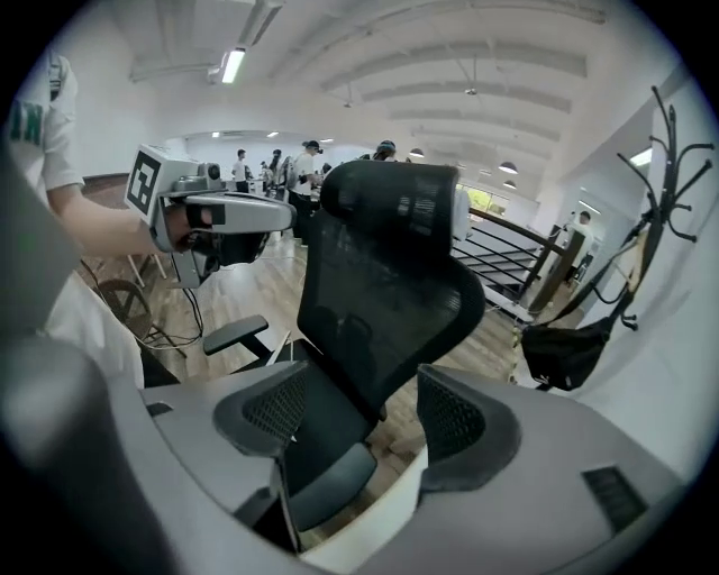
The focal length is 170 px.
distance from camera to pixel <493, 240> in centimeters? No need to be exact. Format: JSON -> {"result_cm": 188}
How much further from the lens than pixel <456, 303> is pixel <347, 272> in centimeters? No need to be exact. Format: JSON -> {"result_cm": 18}
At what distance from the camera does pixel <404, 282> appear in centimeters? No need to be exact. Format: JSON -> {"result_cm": 34}
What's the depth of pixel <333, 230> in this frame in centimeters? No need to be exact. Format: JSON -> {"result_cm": 46}
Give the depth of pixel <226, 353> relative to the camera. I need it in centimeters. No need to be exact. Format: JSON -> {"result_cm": 102}
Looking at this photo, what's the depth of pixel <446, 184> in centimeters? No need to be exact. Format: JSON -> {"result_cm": 22}
